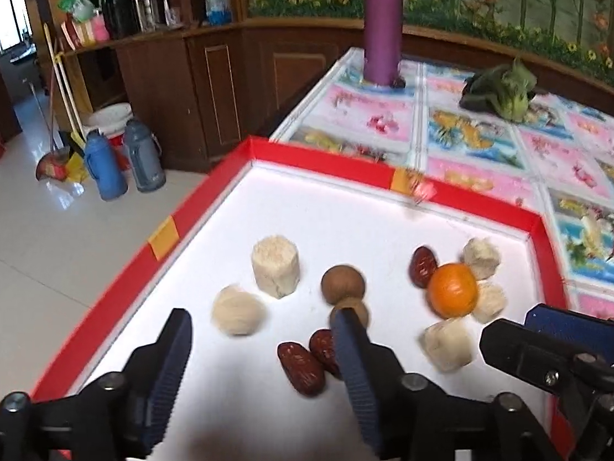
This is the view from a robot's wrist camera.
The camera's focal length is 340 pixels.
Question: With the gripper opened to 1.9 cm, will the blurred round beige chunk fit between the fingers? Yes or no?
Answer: no

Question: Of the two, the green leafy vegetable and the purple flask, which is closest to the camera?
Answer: green leafy vegetable

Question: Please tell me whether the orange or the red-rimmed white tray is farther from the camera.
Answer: red-rimmed white tray

